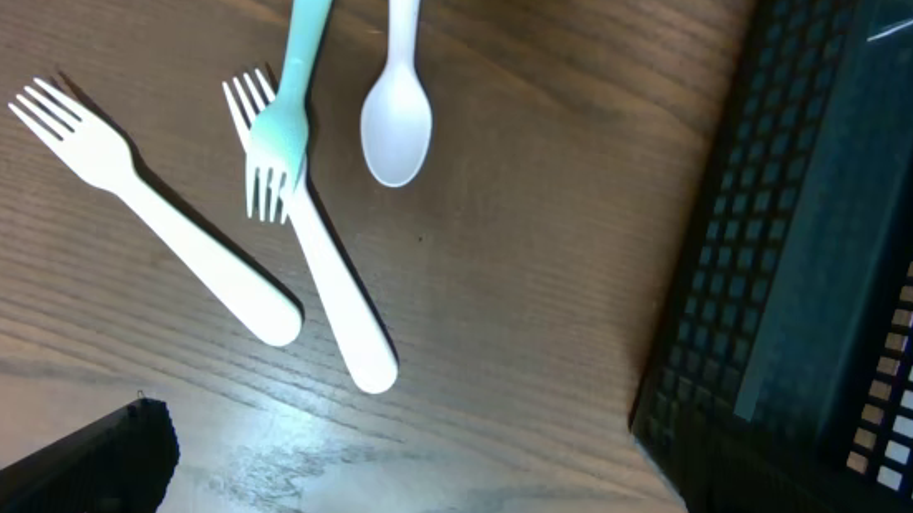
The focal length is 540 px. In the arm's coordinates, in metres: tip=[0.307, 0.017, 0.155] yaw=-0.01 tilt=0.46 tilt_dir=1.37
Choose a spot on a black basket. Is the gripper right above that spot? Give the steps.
Black basket: at (787, 421)
Going straight down, the gripper lands at: (383, 309)
Gap right in the image ≈ 0.210 m
Gap up in the image ≈ -0.059 m
Image right, in the arm's axes = (cos(yaw), sin(yaw)) = (cos(-0.01), sin(-0.01)) = (1.000, -0.010)
Image up, in the arm's axes = (-sin(yaw), cos(yaw)) = (0.010, 1.000)
Move = gap right × image right + gap up × image up = 0.210 × (1.000, -0.010) + (-0.059) × (0.010, 1.000) = (0.209, -0.061) m
New position = tip + move = (0.307, 0.017) + (0.209, -0.061) = (0.516, -0.044) m
Length of the move = √(0.209² + (-0.061)²) = 0.218 m
Lined up (within 0.02 m)? 0.218 ≥ 0.02, so no
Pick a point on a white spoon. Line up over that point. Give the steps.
White spoon: at (398, 113)
Going straight down, the gripper lands at: (383, 309)
Gap right in the image ≈ 0.006 m
Gap up in the image ≈ 0.093 m
Image right, in the arm's axes = (cos(yaw), sin(yaw)) = (cos(-0.01), sin(-0.01)) = (1.000, -0.010)
Image up, in the arm's axes = (-sin(yaw), cos(yaw)) = (0.010, 1.000)
Move = gap right × image right + gap up × image up = 0.006 × (1.000, -0.010) + 0.093 × (0.010, 1.000) = (0.007, 0.093) m
New position = tip + move = (0.307, 0.017) + (0.007, 0.093) = (0.314, 0.110) m
Length of the move = √(0.007² + 0.093²) = 0.093 m
Lined up already (within 0.02 m)? 0.093 ≥ 0.02, so no
